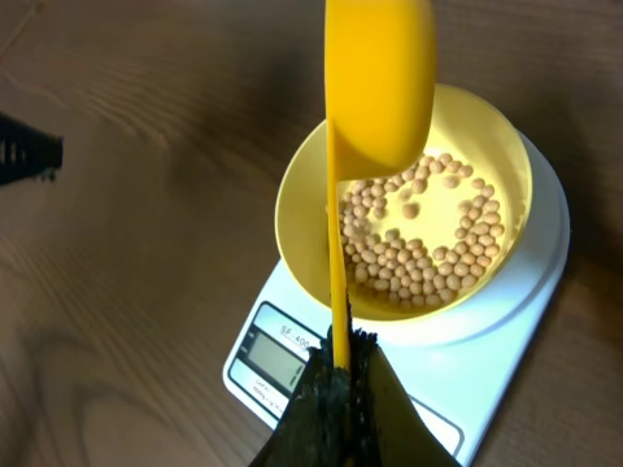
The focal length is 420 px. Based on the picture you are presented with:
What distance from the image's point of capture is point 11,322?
1.400 feet

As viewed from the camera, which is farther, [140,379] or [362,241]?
[140,379]

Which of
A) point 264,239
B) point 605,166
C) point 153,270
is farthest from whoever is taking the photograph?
point 153,270

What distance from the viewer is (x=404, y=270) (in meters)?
0.216

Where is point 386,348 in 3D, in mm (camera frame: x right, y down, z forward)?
(41, 62, 227)

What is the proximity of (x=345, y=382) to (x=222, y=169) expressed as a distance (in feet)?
1.031

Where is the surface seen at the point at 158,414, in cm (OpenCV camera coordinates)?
(-10.9, 13.0, 30.7)

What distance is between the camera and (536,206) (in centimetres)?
20.1

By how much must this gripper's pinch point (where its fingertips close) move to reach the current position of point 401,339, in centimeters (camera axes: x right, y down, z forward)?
(4.3, 2.1, 12.6)

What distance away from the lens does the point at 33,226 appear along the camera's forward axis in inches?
18.68

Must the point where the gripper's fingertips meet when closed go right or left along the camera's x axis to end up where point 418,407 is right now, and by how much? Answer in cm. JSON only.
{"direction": "right", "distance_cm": 4.9}

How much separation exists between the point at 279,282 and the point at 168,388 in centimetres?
12.3

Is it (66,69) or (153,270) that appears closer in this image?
(153,270)

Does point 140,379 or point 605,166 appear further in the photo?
point 140,379

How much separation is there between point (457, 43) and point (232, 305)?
0.839ft

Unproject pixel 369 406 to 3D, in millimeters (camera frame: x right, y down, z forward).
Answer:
(10, 28, 68)

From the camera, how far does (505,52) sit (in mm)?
285

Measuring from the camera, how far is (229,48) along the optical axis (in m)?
0.433

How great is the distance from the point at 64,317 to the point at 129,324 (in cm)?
8.6

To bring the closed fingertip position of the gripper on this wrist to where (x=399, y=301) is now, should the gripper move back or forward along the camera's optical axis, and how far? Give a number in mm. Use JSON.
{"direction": "forward", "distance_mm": 115}

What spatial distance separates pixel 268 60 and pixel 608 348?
1.152 ft

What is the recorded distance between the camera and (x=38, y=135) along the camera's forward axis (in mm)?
215

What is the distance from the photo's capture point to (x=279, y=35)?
1.327 ft

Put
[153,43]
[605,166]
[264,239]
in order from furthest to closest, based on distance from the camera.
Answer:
[153,43]
[264,239]
[605,166]

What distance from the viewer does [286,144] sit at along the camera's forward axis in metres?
0.348

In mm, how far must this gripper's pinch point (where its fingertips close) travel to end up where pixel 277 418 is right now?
173

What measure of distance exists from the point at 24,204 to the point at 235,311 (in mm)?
348
